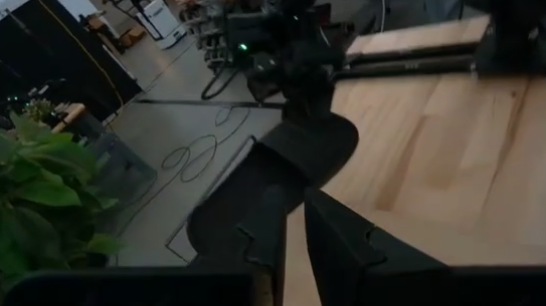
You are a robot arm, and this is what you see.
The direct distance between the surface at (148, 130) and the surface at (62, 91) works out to 4 feet.
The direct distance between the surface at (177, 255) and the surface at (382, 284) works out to 7 feet.
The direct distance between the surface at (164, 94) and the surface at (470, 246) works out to 14 feet.
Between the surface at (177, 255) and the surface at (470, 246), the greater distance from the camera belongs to the surface at (177, 255).
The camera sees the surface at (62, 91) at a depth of 9 feet.
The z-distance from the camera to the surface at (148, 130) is 12 feet.
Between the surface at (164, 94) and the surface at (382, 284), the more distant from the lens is the surface at (164, 94).
